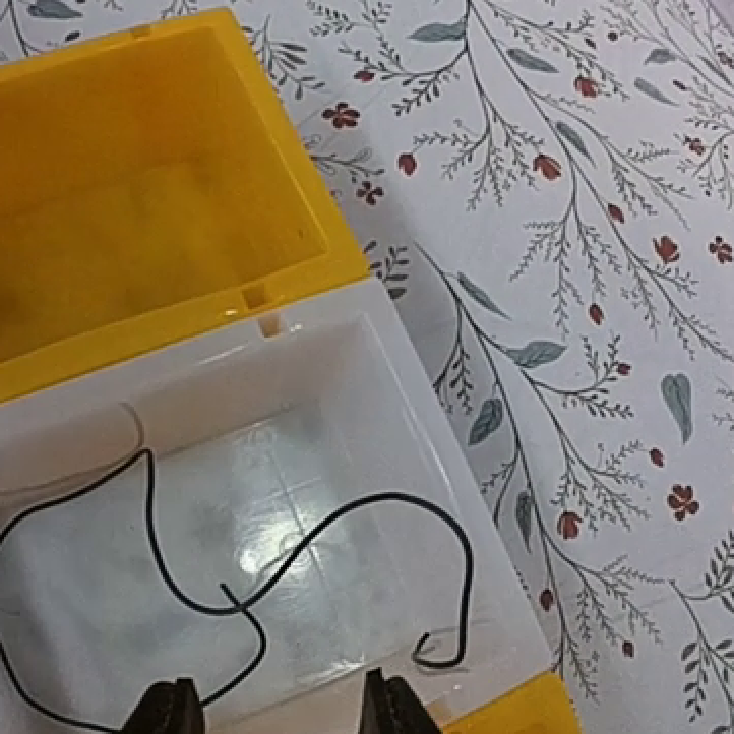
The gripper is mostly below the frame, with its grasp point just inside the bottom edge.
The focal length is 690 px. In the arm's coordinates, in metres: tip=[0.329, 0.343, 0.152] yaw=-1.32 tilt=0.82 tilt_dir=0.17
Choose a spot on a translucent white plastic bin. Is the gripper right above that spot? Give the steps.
Translucent white plastic bin: pixel (279, 417)
Going straight down, the gripper lands at: (239, 656)
Gap right in the image: about 0.016 m
Gap up in the image: about 0.086 m
Image right, in the arm's axes = (cos(yaw), sin(yaw)) = (cos(-1.32), sin(-1.32)) = (0.248, -0.969)
Image up, in the arm's axes = (-sin(yaw), cos(yaw)) = (0.969, 0.248)
Move = gap right * image right + gap up * image up = 0.016 * (0.248, -0.969) + 0.086 * (0.969, 0.248) = (0.087, 0.006) m
New position = tip + move = (0.329, 0.343) + (0.087, 0.006) = (0.416, 0.349) m
Length of the move = sqrt(0.087^2 + 0.006^2) = 0.087 m
Lined up (within 0.02 m)? 0.087 >= 0.02, so no
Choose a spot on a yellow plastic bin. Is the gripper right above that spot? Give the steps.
Yellow plastic bin: pixel (64, 214)
Going straight down, the gripper lands at: (239, 656)
Gap right in the image: about -0.073 m
Gap up in the image: about 0.174 m
Image right, in the arm's axes = (cos(yaw), sin(yaw)) = (cos(-1.32), sin(-1.32)) = (0.248, -0.969)
Image up, in the arm's axes = (-sin(yaw), cos(yaw)) = (0.969, 0.248)
Move = gap right * image right + gap up * image up = -0.073 * (0.248, -0.969) + 0.174 * (0.969, 0.248) = (0.151, 0.114) m
New position = tip + move = (0.329, 0.343) + (0.151, 0.114) = (0.480, 0.457) m
Length of the move = sqrt(0.151^2 + 0.114^2) = 0.189 m
Lined up (within 0.02 m)? 0.189 >= 0.02, so no
